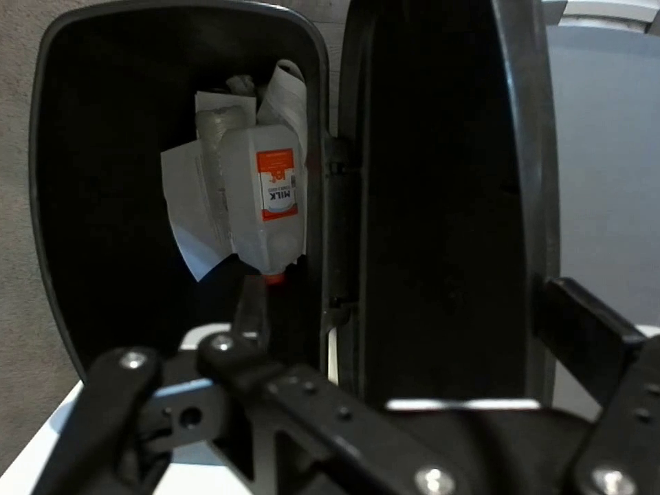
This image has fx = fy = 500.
so where's the lid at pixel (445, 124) relative to the camera? x, y, z please, in cm, axes x forward, y left, z up. Answer: 28.9, -7.6, 7.1
Suppose the camera sits at the origin with axes x forward, y left, z up. Where, in cm, is the plastic jug? Answer: 72.6, 7.8, 13.8
